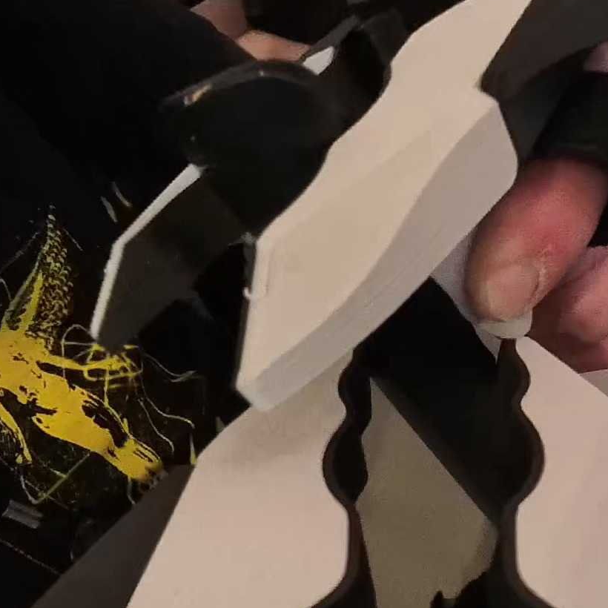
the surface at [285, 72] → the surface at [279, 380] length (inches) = 2.0
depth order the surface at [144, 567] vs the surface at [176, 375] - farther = surface at [176, 375]
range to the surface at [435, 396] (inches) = 4.7
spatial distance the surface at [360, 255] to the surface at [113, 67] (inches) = 13.1
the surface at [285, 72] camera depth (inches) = 4.1
